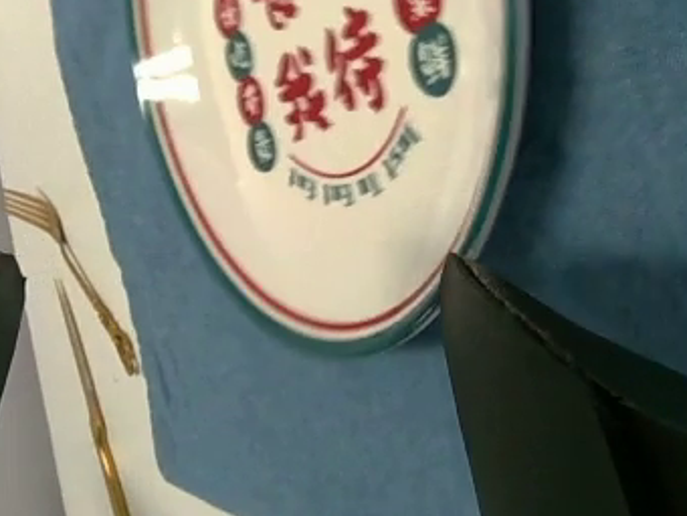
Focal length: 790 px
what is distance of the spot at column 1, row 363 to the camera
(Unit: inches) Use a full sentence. From the lens, the spot at column 1, row 363 is about 5.4 inches away.
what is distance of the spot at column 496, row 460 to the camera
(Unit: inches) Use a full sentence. From the lens, the spot at column 496, row 460 is about 4.8 inches away.
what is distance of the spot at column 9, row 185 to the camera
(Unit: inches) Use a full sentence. From the lens, the spot at column 9, row 185 is about 26.3 inches away.
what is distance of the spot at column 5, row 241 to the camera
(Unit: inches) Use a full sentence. From the lens, the spot at column 5, row 241 is about 29.7 inches away.
